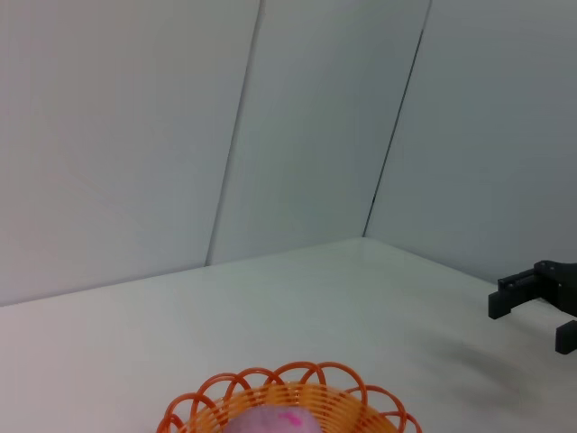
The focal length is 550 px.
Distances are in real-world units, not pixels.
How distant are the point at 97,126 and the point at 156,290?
0.167m

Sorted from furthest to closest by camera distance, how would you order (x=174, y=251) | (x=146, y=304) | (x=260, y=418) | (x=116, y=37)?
(x=174, y=251), (x=146, y=304), (x=116, y=37), (x=260, y=418)

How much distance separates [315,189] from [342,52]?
179 mm

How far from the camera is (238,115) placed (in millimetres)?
576

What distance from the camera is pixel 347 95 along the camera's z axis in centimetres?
72.5

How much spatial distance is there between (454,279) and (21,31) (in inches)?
24.82

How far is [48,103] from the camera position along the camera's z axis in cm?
41.5

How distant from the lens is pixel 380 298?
650 millimetres

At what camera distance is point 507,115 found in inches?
30.56

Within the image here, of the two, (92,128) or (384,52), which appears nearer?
(92,128)

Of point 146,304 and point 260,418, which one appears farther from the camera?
point 146,304

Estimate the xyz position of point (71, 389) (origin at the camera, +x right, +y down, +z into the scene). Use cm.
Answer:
(-13.6, 11.0, 35.9)

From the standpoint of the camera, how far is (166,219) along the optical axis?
0.547 metres

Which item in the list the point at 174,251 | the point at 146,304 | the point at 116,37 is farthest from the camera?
the point at 174,251

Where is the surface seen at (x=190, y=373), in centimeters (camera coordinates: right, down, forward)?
(-6.7, 11.3, 40.6)

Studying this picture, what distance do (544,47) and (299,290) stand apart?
472 millimetres

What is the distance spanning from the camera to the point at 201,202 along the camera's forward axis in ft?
1.894

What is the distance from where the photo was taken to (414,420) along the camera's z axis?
1.130 feet

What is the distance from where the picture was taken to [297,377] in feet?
1.420

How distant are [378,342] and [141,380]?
0.238 m

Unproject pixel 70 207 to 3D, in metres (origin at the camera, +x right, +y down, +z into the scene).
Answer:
(-0.176, -0.009, 0.461)

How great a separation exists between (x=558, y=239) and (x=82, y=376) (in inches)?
25.40

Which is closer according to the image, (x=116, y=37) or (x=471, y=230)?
(x=116, y=37)
